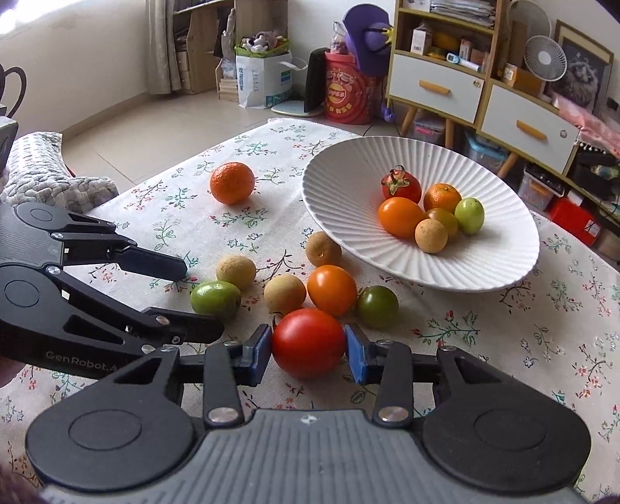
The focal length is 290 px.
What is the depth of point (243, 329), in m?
0.180
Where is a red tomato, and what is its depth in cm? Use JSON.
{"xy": [309, 343], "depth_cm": 12.5}
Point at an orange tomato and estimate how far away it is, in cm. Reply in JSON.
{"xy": [399, 216], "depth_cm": 21.4}
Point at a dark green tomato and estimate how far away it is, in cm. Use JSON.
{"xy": [378, 303], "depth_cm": 17.0}
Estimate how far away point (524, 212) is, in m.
0.207
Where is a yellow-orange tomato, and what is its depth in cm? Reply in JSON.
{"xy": [332, 289], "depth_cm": 17.5}
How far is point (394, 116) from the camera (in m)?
0.981
